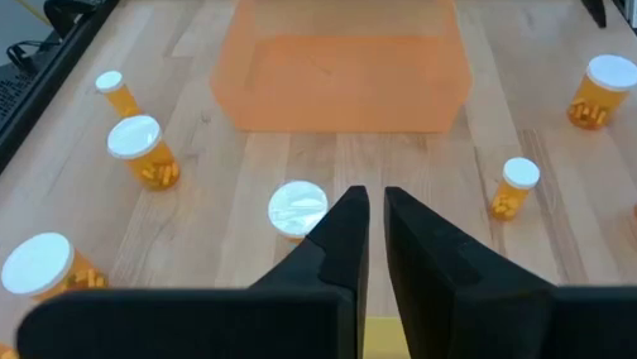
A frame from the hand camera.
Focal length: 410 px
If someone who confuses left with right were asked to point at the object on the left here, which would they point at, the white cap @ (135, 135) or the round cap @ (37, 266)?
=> the white cap
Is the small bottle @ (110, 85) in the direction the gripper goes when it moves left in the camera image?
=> yes
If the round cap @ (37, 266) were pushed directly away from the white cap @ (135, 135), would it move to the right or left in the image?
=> left
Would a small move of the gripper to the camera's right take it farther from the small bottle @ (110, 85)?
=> yes
